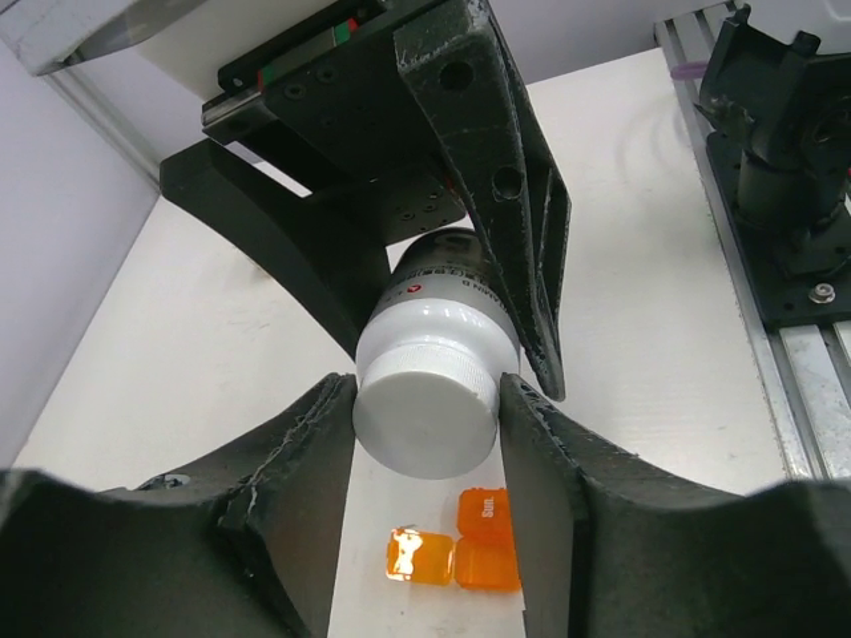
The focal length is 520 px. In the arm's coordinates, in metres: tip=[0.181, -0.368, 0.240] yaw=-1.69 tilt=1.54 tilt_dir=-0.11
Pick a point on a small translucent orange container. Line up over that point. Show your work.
Small translucent orange container: at (420, 557)
Going straight down, the gripper lands at: (564, 566)
Offset right in the picture ~ -0.077 m
Offset up in the picture ~ 0.003 m
Picture right, in the arm's axes = (cos(yaw), sin(yaw)) = (cos(-1.69), sin(-1.69)) = (-0.119, -0.993)
Picture up, in the arm's axes = (-sin(yaw), cos(yaw)) = (0.993, -0.119)
Move = offset right * picture right + offset up * picture up = -0.077 * (-0.119, -0.993) + 0.003 * (0.993, -0.119) = (0.012, 0.076) m
New position = tip + move = (0.181, -0.368) + (0.012, 0.076) = (0.193, -0.292) m
Distance to move = sqrt(0.012**2 + 0.076**2) = 0.077 m
Lined up already (within 0.02 m)? 0.077 >= 0.02, so no
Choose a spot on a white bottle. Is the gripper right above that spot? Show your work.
White bottle: at (439, 344)
Going straight down, the gripper lands at: (564, 566)
Offset right in the picture ~ 0.010 m, after correcting for the viewing angle (in raw pixels, the point is left of the landing spot)
Offset up in the picture ~ 0.004 m
Picture right, in the arm's axes = (cos(yaw), sin(yaw)) = (cos(-1.69), sin(-1.69)) = (-0.119, -0.993)
Picture up, in the arm's axes = (-sin(yaw), cos(yaw)) = (0.993, -0.119)
Move = offset right * picture right + offset up * picture up = 0.010 * (-0.119, -0.993) + 0.004 * (0.993, -0.119) = (0.003, -0.010) m
New position = tip + move = (0.181, -0.368) + (0.003, -0.010) = (0.184, -0.378) m
Distance to move = sqrt(0.003**2 + (-0.010)**2) = 0.010 m
Lined up (within 0.02 m)? 0.010 < 0.02, so yes
